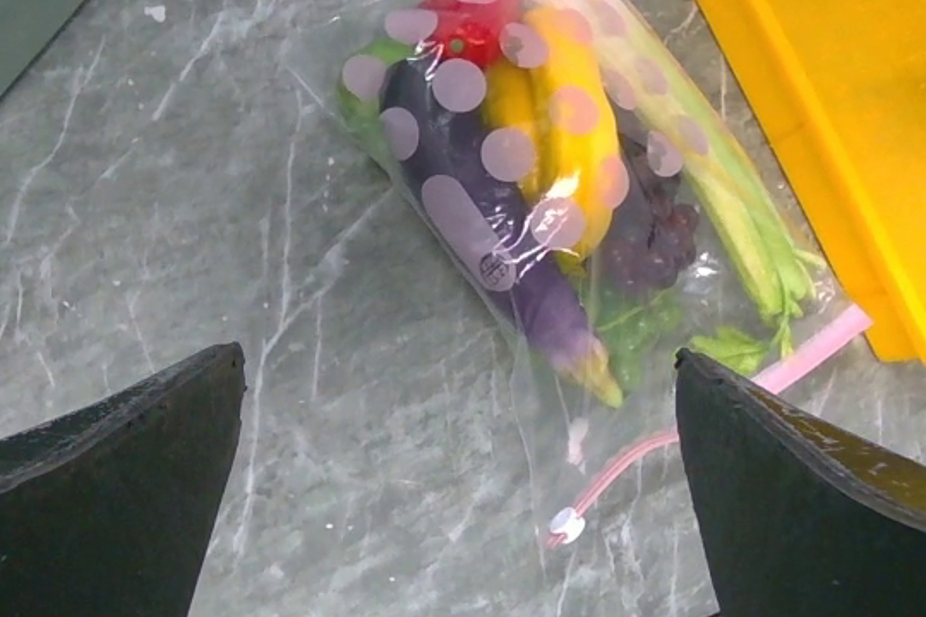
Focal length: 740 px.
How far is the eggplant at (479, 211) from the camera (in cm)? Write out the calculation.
Real span ≈ 17.1 cm
Edge pixels: (408, 59), (555, 371)
Span in the image = √((555 - 408)² + (371 - 59)²) = 345 px
Depth = focal length × real span / span in the image = 740 × 17.1 / 345 = 36.7 cm
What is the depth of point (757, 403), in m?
0.111
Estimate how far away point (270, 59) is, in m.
0.453
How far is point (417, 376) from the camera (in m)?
0.431
